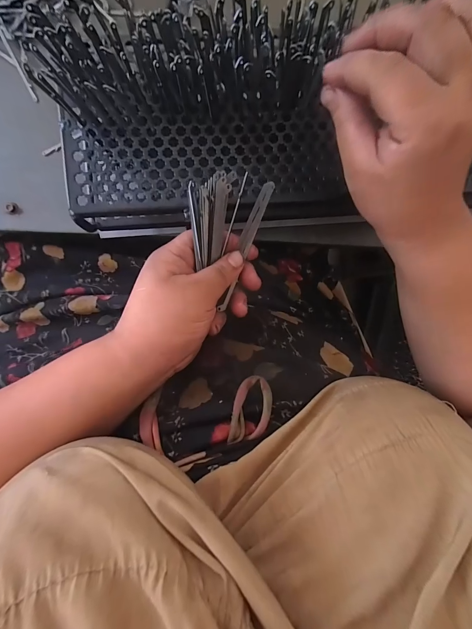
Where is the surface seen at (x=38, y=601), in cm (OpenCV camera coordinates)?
(-7.0, 10.2, 10.3)

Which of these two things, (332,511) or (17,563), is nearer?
(17,563)

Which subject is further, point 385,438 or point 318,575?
point 385,438

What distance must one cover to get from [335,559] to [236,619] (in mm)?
56

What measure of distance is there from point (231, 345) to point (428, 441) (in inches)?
5.99

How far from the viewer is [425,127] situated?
0.475 ft

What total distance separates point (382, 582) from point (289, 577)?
4.2 centimetres

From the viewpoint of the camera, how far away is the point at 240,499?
0.18m

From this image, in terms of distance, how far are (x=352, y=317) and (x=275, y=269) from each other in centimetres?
13.7

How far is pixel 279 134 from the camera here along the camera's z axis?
0.23m

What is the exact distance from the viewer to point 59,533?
0.386 feet

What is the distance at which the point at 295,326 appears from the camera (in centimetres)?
28.1

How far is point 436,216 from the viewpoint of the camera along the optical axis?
0.18m

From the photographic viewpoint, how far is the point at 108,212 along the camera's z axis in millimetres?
233

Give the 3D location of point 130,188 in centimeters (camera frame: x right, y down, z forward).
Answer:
(-8.5, -10.2, 22.7)

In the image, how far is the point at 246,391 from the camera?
213mm

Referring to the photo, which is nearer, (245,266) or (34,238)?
(245,266)

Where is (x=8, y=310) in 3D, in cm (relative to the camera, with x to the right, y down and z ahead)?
(-27.8, -0.6, 34.7)

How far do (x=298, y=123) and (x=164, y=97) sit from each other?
0.11 meters

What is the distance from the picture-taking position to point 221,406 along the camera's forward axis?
21.6 cm

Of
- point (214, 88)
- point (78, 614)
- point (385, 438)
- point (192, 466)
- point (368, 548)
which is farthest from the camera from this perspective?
point (214, 88)

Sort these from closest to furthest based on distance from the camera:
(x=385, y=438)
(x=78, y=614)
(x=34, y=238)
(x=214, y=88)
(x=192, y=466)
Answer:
(x=78, y=614)
(x=385, y=438)
(x=192, y=466)
(x=214, y=88)
(x=34, y=238)

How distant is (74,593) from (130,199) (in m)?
0.23
